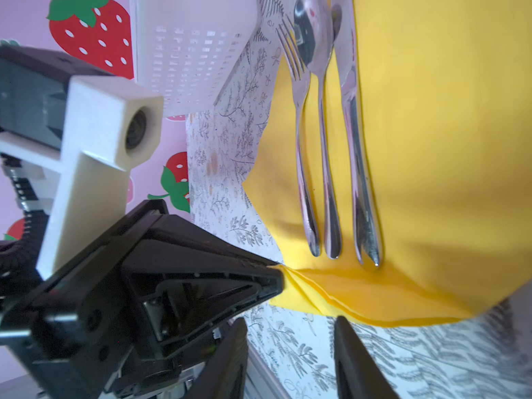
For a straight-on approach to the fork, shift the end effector 9 millimeters right and 89 millimeters up.
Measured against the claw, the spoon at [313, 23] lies right.
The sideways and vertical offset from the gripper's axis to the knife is 45 millimeters right and 7 millimeters up.
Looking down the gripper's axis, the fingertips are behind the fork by 139 millimeters.
